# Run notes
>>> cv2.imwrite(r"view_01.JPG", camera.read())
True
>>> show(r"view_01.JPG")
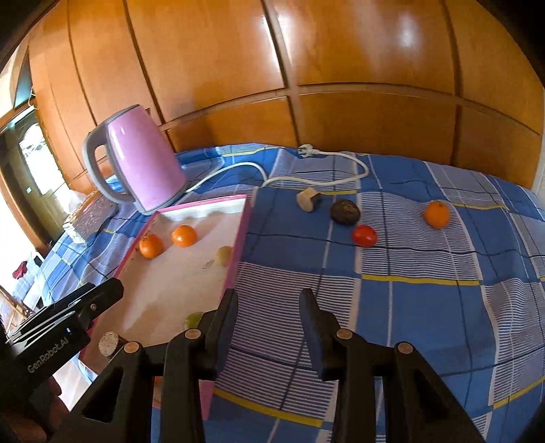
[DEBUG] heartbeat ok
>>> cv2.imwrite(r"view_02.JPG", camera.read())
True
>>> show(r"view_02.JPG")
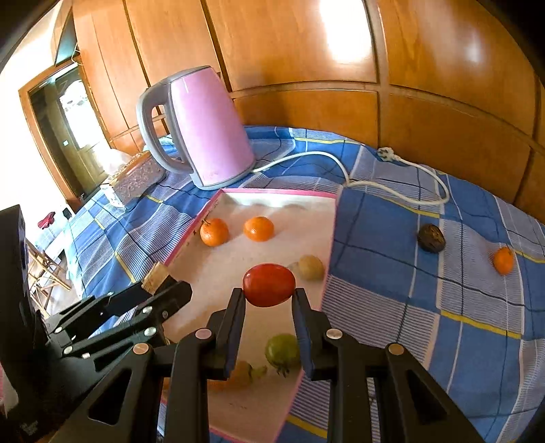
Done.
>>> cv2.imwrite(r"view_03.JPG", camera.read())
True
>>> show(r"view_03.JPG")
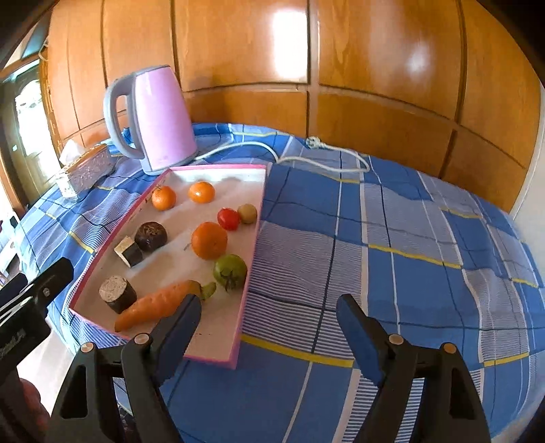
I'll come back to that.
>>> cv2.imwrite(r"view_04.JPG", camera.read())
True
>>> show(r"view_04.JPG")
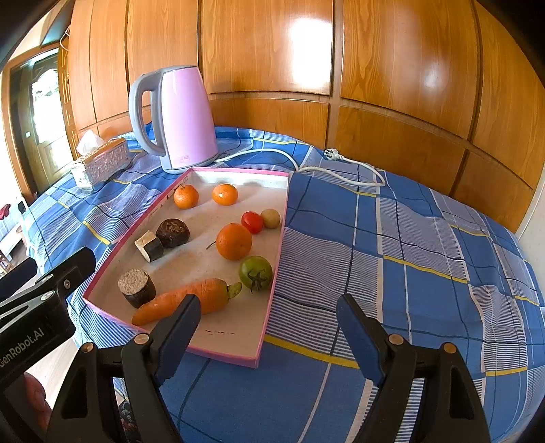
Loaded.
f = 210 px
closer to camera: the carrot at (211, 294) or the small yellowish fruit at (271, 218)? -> The carrot is nearer.
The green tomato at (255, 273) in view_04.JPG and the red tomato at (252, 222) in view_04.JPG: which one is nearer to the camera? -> The nearer one is the green tomato.
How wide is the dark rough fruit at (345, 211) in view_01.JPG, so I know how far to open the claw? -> About 0.043 metres across.
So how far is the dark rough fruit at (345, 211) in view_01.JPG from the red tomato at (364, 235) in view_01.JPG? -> My estimate is 0.048 metres.
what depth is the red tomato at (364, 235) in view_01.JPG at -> The camera is 0.230 metres from the red tomato at (364, 235) in view_01.JPG.
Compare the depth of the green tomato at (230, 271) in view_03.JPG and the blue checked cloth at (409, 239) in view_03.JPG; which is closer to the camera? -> The green tomato is in front.
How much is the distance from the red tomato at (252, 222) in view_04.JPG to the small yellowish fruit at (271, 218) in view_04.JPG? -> roughly 0.025 metres
